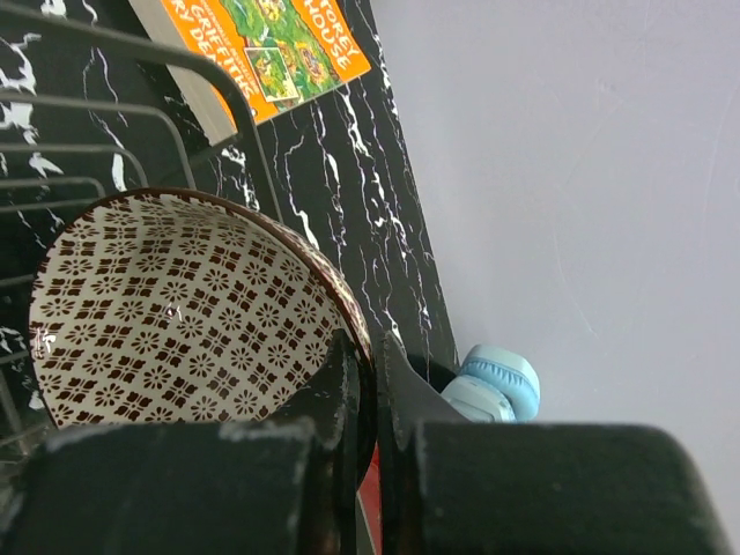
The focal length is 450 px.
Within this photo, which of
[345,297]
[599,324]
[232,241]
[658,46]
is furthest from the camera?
[599,324]

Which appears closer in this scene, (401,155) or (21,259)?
(21,259)

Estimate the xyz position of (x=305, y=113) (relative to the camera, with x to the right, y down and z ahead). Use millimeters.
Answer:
(-60, -147, 394)

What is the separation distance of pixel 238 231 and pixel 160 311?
5.0 cm

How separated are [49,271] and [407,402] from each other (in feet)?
0.408

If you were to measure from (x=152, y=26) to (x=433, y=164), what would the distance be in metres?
0.364

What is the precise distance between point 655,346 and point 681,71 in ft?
0.920

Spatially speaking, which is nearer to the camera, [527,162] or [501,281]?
[527,162]

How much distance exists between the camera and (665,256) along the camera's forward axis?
469 mm

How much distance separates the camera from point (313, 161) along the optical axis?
0.395 metres

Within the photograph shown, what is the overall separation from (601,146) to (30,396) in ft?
1.699

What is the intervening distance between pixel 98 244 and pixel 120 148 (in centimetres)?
13.8

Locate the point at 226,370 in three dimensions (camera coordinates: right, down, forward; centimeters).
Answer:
(-5.5, 3.3, 16.7)

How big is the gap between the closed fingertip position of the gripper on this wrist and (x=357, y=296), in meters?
0.266

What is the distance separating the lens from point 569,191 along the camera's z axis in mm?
501

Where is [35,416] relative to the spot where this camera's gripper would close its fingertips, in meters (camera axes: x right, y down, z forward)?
(-0.154, 0.042, 0.056)

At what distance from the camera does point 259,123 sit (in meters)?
0.315

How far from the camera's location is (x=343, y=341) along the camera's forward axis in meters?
0.127

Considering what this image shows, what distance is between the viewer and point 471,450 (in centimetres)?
3.2

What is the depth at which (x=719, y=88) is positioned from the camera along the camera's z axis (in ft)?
1.358

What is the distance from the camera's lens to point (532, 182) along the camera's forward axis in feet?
1.699

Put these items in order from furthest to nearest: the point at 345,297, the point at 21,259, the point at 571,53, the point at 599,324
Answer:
the point at 599,324
the point at 571,53
the point at 21,259
the point at 345,297

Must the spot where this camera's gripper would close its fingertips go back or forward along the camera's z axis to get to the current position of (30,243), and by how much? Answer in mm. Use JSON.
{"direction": "forward", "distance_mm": 65}

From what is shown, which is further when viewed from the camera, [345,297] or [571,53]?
[571,53]

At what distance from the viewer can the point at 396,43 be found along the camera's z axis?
0.559 m

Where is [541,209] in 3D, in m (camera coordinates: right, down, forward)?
(0.193, -0.084, 0.521)

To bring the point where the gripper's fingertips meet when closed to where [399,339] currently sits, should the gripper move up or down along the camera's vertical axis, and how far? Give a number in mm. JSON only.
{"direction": "down", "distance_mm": 38}
